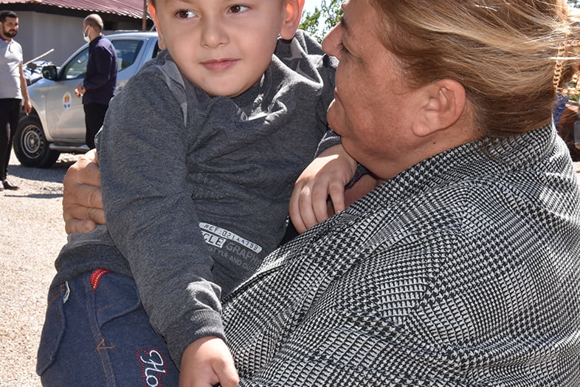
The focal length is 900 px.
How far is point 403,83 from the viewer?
1.47m

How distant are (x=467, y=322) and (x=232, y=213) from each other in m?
0.75

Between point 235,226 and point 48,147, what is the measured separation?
508 inches

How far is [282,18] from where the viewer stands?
207 cm

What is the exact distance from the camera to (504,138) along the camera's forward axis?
1466 millimetres

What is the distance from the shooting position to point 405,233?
1.29 metres

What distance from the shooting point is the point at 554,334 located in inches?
53.0

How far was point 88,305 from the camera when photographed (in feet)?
5.74

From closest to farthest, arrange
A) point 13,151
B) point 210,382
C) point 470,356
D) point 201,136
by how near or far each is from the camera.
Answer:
point 470,356
point 210,382
point 201,136
point 13,151

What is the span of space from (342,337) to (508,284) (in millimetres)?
255

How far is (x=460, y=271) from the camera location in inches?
48.6

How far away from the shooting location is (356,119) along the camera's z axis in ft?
5.20

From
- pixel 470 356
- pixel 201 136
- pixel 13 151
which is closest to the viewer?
pixel 470 356

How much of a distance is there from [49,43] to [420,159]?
85.6 ft

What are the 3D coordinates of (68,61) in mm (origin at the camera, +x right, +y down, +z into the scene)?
(-3396, -2021, 13783)

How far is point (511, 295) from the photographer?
1272mm

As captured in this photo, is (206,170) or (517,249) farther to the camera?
(206,170)

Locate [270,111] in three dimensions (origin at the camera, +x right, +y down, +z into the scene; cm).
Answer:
(-4, -18, 200)

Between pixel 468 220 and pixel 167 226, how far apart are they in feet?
2.06

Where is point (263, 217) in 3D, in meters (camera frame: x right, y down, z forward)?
(-0.06, 0.05, 1.90)

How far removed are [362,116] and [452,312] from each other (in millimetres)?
471

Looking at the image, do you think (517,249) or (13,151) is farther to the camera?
(13,151)

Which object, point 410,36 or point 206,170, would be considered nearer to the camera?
point 410,36
